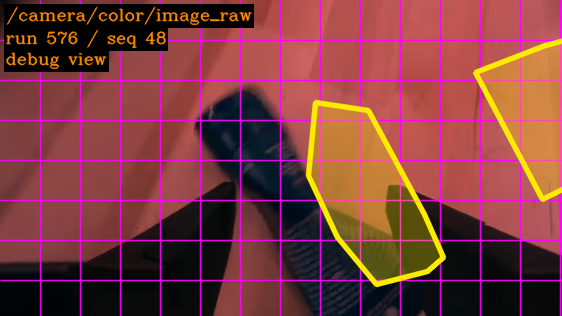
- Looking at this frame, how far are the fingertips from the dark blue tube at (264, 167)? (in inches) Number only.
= 0.8
